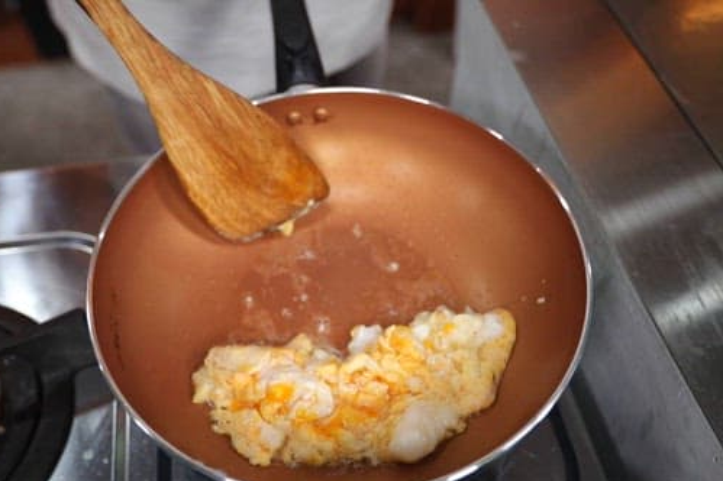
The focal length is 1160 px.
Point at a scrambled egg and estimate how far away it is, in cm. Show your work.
Position in the image: (358, 391)
Opposite edges: (213, 415), (506, 362)
Size in pixels = √((506 − 213)² + (415 − 362)²) = 298 px
Physical size ≈ 17.2 cm
Distance from the camera = focal length × physical size / size in pixels = 1160 × 17.2 / 298 = 67.0 cm
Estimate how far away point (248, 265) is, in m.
0.75
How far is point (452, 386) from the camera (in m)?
0.67
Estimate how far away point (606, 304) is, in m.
0.69
